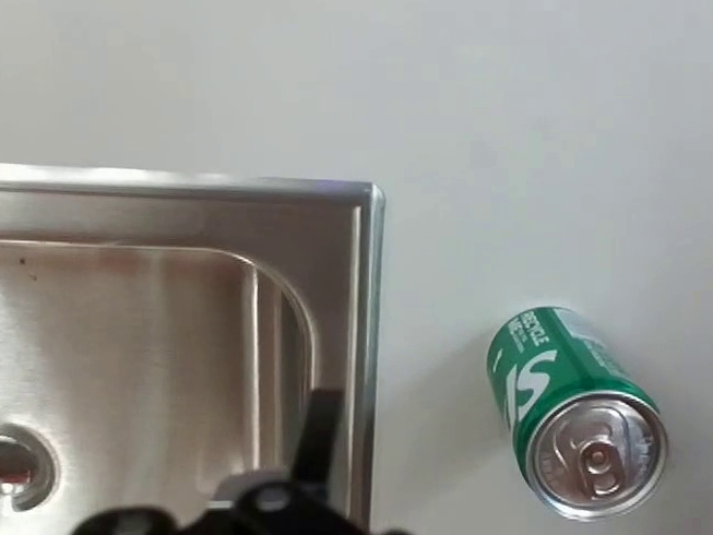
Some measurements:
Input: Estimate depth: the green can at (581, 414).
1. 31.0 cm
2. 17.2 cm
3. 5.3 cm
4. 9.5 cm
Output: 1. 31.0 cm
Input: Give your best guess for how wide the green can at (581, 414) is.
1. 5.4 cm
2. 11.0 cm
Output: 1. 5.4 cm
